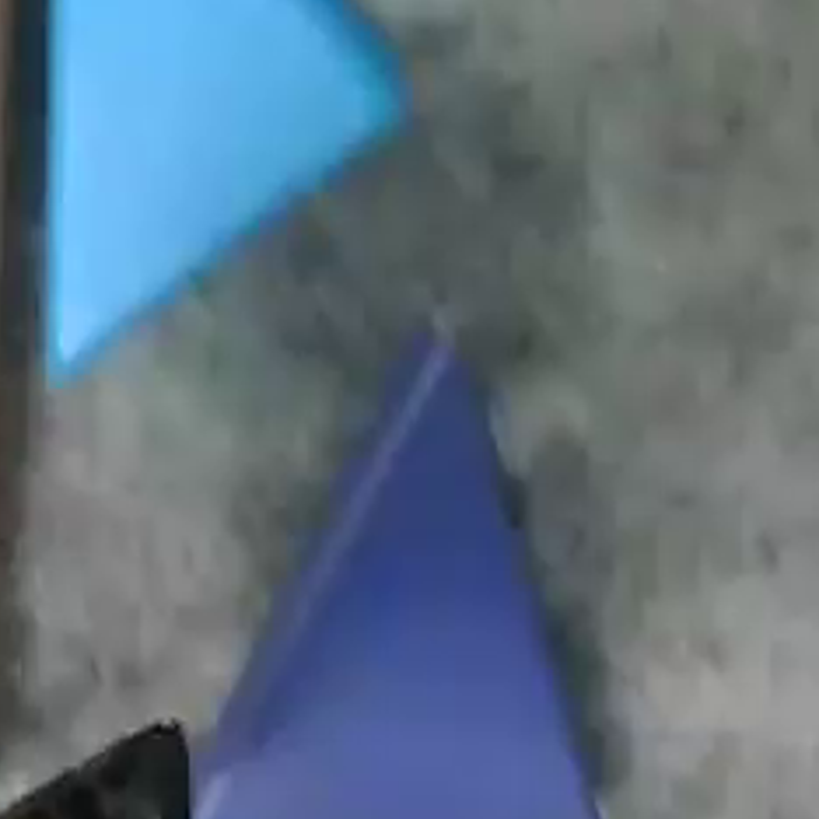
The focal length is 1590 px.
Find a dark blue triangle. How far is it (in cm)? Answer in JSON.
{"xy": [393, 687], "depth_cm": 12.6}
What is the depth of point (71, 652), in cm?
13.5
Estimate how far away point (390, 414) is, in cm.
12.1
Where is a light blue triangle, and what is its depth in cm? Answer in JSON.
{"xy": [166, 71], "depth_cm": 10.8}
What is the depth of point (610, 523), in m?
0.127
